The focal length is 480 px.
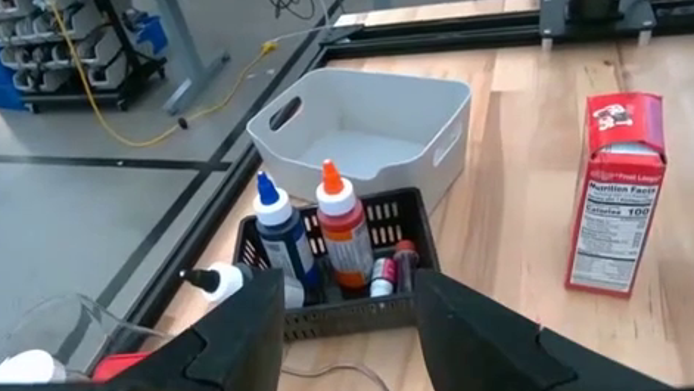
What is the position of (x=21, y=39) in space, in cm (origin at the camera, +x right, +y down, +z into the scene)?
(-190.4, -91.5, 264.8)

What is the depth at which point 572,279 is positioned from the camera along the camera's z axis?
355 millimetres

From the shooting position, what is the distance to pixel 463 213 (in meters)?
0.444

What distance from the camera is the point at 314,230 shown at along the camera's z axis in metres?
0.406

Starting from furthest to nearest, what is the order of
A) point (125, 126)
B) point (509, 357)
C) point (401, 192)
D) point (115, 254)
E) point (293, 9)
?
point (293, 9)
point (125, 126)
point (115, 254)
point (401, 192)
point (509, 357)

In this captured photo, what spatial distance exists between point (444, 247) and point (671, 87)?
0.323 m

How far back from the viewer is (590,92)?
0.553 meters

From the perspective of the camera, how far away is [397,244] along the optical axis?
1.283 ft

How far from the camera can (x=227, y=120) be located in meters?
2.517

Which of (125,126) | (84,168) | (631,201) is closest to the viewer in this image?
(631,201)

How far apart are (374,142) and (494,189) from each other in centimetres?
15.1

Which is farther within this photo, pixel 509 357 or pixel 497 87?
pixel 497 87

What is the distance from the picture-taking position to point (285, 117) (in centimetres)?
53.8

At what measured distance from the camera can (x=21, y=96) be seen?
300.6 cm

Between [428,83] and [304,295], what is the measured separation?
246 millimetres

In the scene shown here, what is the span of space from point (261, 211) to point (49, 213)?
2245mm

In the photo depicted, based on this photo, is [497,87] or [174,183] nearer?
[497,87]

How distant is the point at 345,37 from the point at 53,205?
200.7 cm

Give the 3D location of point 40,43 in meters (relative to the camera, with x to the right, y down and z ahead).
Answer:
(-1.822, -0.904, 2.704)

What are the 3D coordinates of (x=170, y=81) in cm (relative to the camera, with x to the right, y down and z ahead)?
(-116.2, -74.4, 306.1)

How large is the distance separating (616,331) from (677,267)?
76 mm

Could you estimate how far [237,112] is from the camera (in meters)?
2.571
